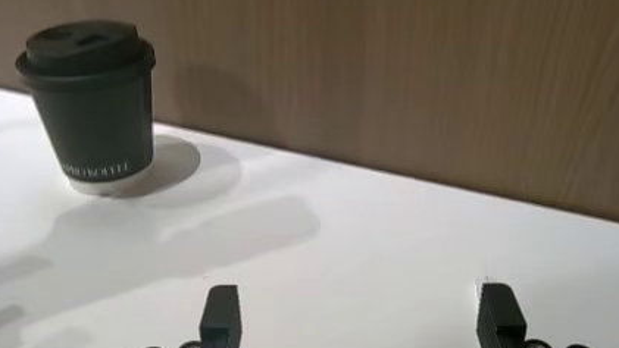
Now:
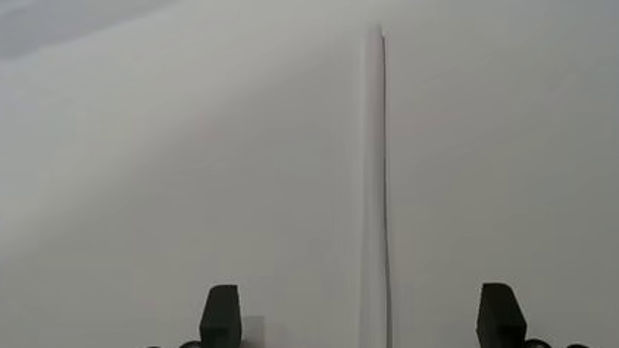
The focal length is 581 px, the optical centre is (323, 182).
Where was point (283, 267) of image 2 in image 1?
out of view
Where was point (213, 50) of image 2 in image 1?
[351, 278]
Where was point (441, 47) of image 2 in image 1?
[538, 288]
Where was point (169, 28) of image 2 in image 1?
[312, 256]
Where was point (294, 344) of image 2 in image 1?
out of view
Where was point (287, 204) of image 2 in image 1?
out of view
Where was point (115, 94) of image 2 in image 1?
[276, 313]
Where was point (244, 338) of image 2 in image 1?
out of view
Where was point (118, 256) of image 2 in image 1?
out of view
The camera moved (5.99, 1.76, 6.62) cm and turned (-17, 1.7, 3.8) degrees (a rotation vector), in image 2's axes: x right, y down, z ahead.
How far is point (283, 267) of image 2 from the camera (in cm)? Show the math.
Same point in image 1: out of view, so can't triangulate
Estimated depth ≈ 19.9 cm
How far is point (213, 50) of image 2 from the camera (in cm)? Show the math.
Same point in image 1: (351, 278)
Lens distortion: small
With the camera's turn undone = (351, 278) rotated by (17, -1.7, -3.8) degrees = (334, 103)
Disparity in x = 334 - 213 = 121 px
Pixels from centre = 334 - 323 = 11 px
Depth = (focal length · move right - pixels from centre · move ahead) / disparity = (581 · 5.99 - 11 · 6.62) / 121 = (3480.19 - 72.82) / 121 = 3407.37 / 121 = 28.2 cm
